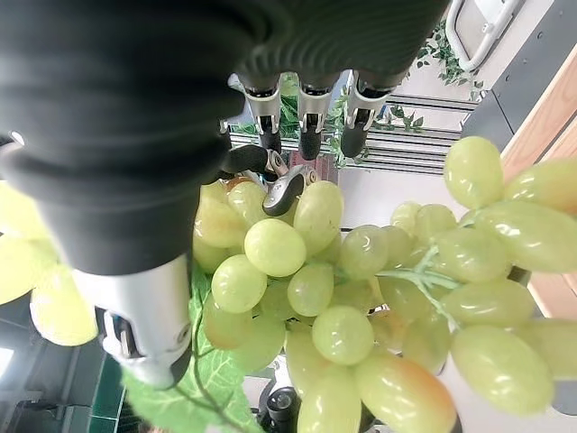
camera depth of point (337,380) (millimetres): 108
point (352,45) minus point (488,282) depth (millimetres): -33
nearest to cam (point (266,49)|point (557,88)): point (266,49)
